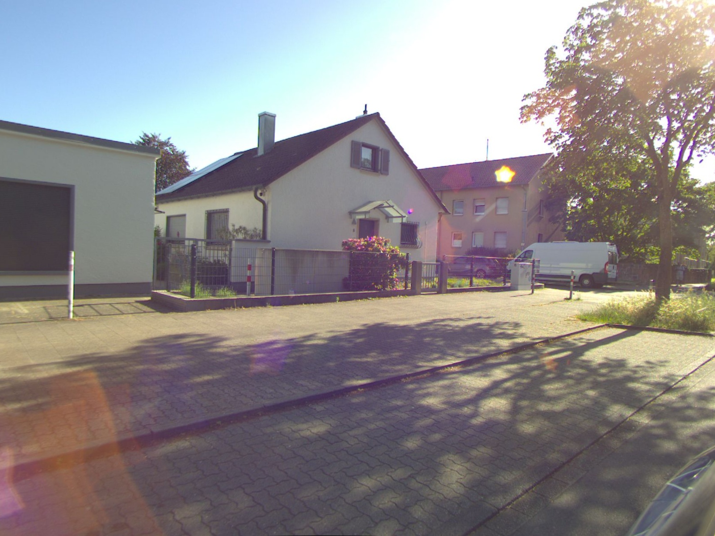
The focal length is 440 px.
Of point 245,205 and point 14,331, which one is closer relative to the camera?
point 14,331

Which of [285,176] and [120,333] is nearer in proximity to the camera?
[120,333]

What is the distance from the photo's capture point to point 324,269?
1230 cm

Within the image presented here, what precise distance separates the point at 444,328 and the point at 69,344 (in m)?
6.07

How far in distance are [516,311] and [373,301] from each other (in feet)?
11.4

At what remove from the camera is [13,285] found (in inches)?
347

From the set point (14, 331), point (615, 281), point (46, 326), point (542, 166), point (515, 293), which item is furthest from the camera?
point (615, 281)

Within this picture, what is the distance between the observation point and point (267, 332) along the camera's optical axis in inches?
281

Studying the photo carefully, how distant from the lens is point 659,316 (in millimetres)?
10951

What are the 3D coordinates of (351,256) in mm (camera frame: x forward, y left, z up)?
(13011, 185, 332)

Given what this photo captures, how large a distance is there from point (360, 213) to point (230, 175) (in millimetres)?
5240

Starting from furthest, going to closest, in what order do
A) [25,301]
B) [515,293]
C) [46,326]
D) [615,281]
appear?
[615,281] → [515,293] → [25,301] → [46,326]

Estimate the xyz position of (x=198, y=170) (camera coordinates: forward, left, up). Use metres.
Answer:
(21.04, 7.73, 4.58)

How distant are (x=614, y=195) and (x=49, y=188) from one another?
35.1m

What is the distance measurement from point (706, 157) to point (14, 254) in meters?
16.6

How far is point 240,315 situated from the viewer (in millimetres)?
8498

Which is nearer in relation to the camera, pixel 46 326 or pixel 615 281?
pixel 46 326

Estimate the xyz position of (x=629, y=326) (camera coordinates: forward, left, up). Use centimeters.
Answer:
(1004, -584, -122)

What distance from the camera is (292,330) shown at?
735 cm

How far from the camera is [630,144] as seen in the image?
1293cm

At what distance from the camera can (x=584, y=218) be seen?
35052 millimetres

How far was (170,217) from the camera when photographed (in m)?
19.4

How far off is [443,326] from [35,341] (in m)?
6.60
